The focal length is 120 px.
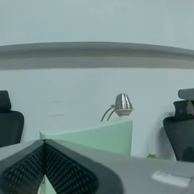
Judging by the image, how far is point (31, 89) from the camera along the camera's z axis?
81.6cm

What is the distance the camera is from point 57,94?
88.4 cm

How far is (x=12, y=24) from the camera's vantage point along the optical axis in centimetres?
62.3

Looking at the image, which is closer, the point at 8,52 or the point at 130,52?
the point at 8,52

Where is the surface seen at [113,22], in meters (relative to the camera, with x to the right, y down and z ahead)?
(0.159, -0.549, 0.875)

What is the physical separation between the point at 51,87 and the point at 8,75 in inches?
14.24

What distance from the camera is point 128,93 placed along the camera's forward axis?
1.073 m

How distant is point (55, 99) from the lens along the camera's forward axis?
2.887 ft

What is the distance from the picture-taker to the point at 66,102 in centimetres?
90.7

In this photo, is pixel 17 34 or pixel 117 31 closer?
pixel 17 34

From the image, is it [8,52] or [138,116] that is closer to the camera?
[8,52]

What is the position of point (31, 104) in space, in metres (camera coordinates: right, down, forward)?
(-0.478, 0.065, 0.816)

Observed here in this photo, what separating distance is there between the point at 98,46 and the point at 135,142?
0.848 meters

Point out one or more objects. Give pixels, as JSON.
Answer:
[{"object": "board", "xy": [89, 138]}]

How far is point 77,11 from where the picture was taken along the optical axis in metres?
0.786

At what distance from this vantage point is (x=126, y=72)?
1.070 meters

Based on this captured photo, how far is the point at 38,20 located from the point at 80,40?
13.55 inches

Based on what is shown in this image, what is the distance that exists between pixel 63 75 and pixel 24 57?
0.350 meters
